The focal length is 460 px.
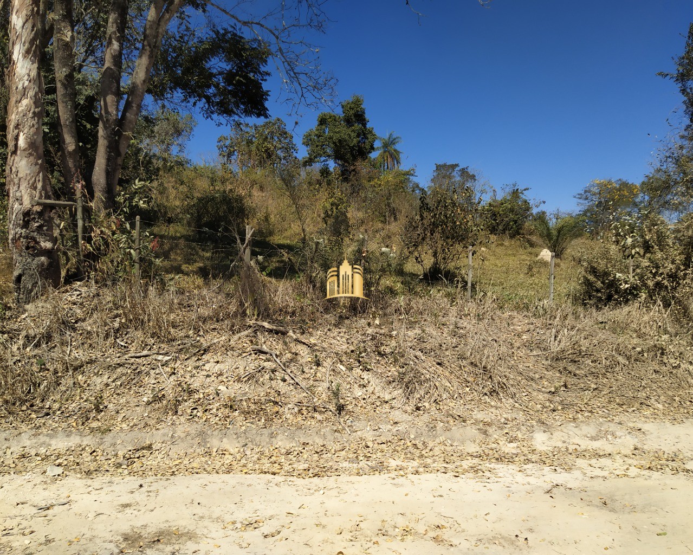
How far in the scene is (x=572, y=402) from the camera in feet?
21.1

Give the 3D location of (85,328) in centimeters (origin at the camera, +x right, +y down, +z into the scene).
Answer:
(-357, 69, 623)

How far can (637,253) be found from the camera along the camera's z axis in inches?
348

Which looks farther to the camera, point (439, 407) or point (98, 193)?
point (98, 193)

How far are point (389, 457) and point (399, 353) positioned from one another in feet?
6.34

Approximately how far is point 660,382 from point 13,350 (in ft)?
30.4

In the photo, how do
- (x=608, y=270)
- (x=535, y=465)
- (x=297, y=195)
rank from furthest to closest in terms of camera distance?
(x=297, y=195) > (x=608, y=270) > (x=535, y=465)

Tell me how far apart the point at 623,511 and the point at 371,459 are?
93.1 inches

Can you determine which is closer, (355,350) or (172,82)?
(355,350)

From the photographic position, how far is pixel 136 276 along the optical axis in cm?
673

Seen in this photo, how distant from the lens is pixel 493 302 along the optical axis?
834 centimetres

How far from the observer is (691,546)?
3.41 metres

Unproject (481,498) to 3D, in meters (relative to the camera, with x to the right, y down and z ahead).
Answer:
(1.25, 2.03, 4.19)

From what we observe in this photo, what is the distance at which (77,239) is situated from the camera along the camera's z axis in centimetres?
723

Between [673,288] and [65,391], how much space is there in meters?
10.0

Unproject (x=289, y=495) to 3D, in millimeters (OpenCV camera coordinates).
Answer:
(-518, 1985, 4145)

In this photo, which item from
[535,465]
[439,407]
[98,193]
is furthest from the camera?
[98,193]

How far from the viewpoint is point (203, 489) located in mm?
4195

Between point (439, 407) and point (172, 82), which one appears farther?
point (172, 82)

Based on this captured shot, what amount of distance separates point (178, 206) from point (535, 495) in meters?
13.6

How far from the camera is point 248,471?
4648mm

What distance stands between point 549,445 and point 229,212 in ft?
37.7

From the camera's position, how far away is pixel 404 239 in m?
9.80
